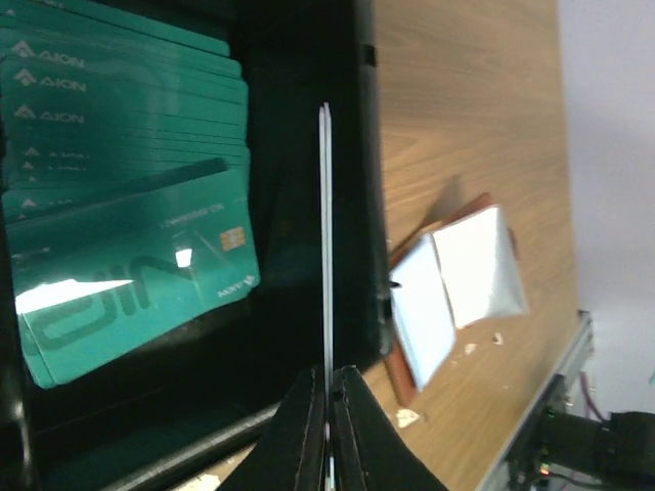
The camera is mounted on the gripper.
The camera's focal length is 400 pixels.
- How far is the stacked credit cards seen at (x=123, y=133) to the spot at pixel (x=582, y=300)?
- ~79.6cm.
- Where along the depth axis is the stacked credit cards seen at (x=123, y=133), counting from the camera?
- ~13.9cm.
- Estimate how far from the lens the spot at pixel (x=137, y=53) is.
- ~14.2cm.
